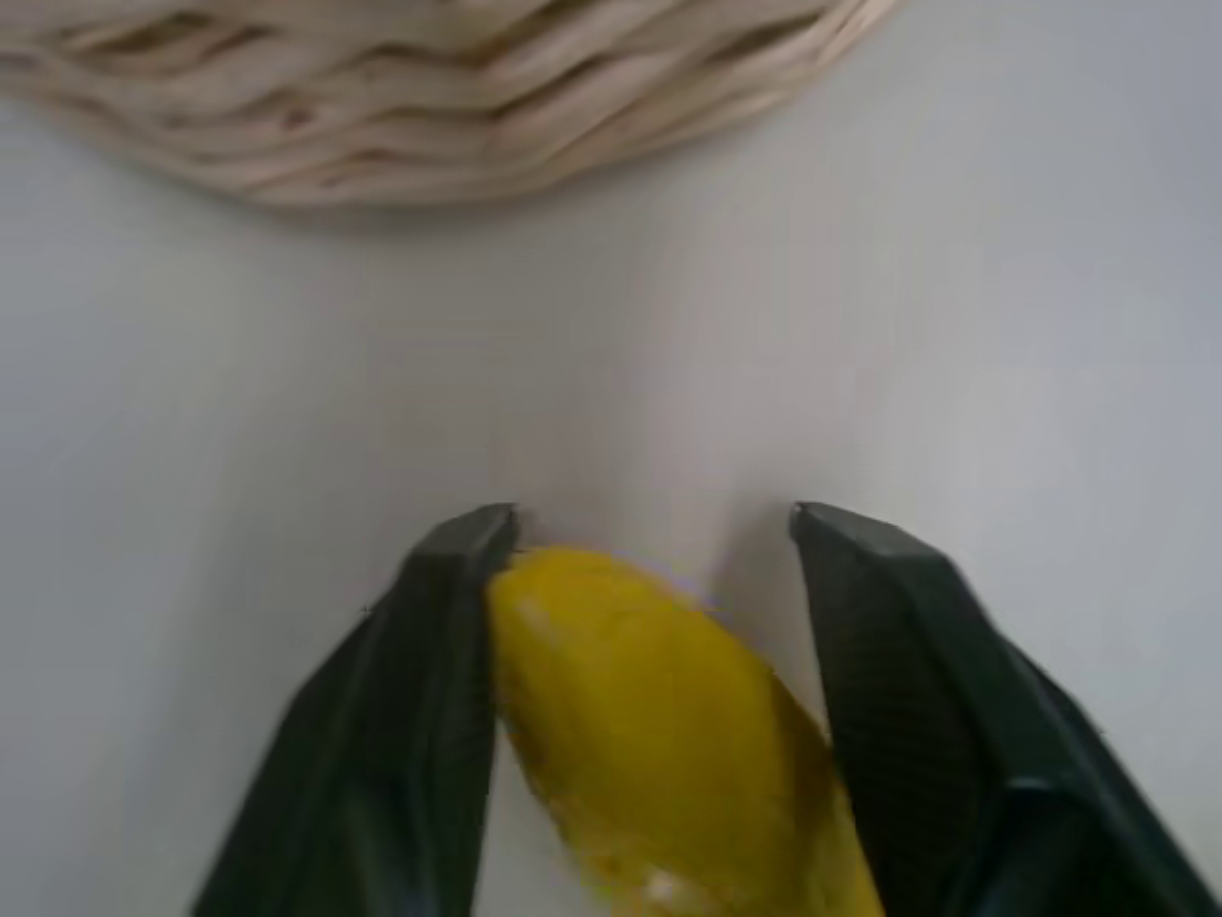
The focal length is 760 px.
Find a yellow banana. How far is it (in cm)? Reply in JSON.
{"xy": [650, 747], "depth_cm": 7.3}
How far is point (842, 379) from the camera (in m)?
0.111
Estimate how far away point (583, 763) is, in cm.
7.4
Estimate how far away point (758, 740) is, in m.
0.077
